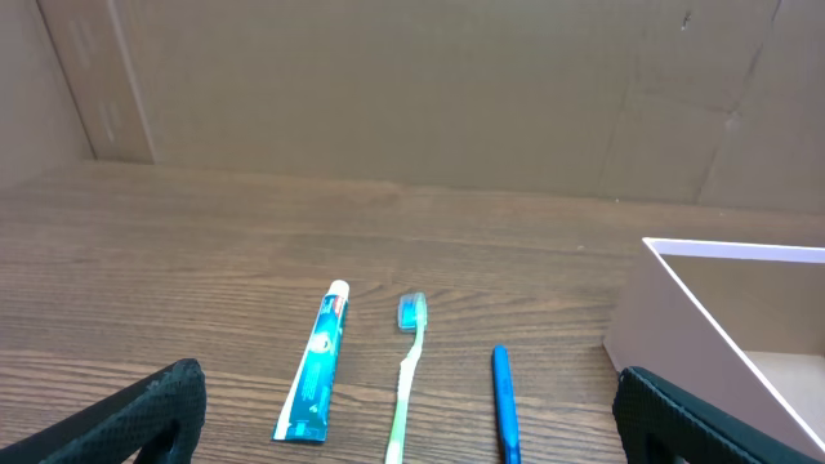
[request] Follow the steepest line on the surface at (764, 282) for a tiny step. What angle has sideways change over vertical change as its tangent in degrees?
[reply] 1
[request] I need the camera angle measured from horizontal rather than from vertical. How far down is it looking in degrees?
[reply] 30
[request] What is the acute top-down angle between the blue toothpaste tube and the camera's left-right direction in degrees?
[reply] 83
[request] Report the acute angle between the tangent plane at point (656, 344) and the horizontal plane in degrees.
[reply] 89
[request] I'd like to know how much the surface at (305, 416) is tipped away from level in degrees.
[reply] 14
